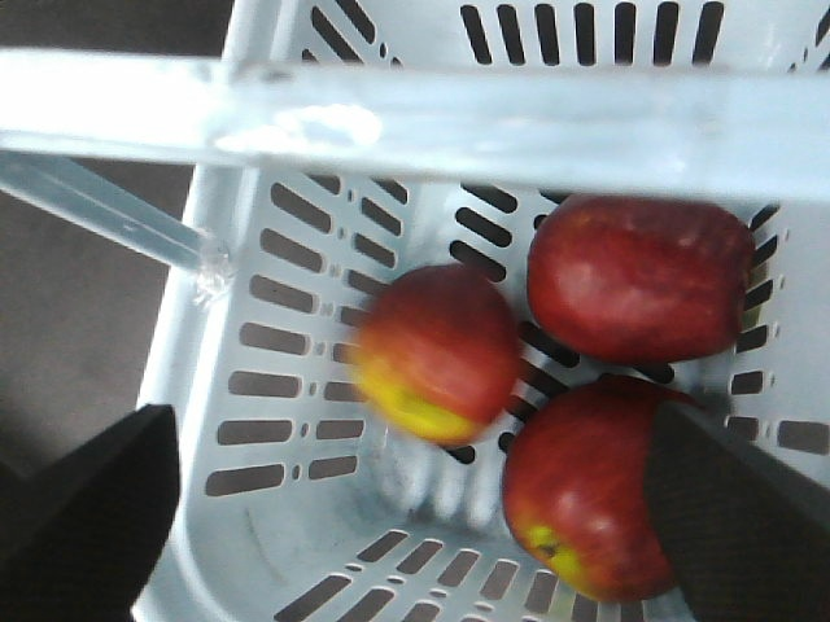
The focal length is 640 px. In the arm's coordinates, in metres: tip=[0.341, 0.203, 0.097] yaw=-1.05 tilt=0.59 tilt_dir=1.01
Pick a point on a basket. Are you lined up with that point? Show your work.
Basket: at (324, 517)
Going straight down, the gripper lands at: (528, 416)
Gap right in the image ≈ -0.079 m
Gap up in the image ≈ -0.041 m
Image right, in the arm's axes = (cos(yaw), sin(yaw)) = (cos(-1.05), sin(-1.05)) = (0.498, -0.867)
Image up, in the arm's axes = (-sin(yaw), cos(yaw)) = (0.867, 0.498)
Move = gap right × image right + gap up × image up = -0.079 × (0.498, -0.867) + (-0.041) × (0.867, 0.498) = (-0.075, 0.048) m
Goal = tip + move = (0.341, 0.203) + (-0.075, 0.048) = (0.266, 0.251) m
Length of the move = √((-0.075)² + 0.048²) = 0.089 m
Lined up (within 0.02 m)? 0.089 ≥ 0.02, so no
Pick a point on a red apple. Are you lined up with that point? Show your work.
Red apple: at (575, 469)
Going straight down, the gripper lands at: (528, 416)
Gap right in the image ≈ 0.023 m
Gap up in the image ≈ -0.017 m
Image right, in the arm's axes = (cos(yaw), sin(yaw)) = (cos(-1.05), sin(-1.05)) = (0.498, -0.867)
Image up, in the arm's axes = (-sin(yaw), cos(yaw)) = (0.867, 0.498)
Move = gap right × image right + gap up × image up = 0.023 × (0.498, -0.867) + (-0.017) × (0.867, 0.498) = (-0.003, -0.028) m
Goal = tip + move = (0.341, 0.203) + (-0.003, -0.028) = (0.338, 0.175) m
Length of the move = √((-0.003)² + (-0.028)²) = 0.028 m
Lined up (within 0.02 m)? 0.028 ≥ 0.02, so no
